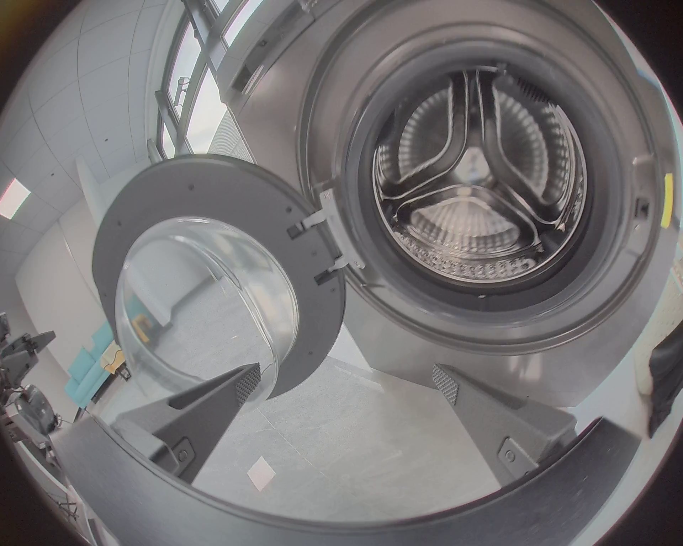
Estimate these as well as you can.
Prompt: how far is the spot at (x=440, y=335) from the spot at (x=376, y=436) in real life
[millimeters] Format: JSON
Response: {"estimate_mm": 328}

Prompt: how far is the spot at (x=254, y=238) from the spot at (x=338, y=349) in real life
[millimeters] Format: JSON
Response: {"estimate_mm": 580}

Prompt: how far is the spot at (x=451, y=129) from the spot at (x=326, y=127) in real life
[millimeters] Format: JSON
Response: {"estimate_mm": 313}

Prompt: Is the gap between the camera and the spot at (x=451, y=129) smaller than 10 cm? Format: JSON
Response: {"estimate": false}

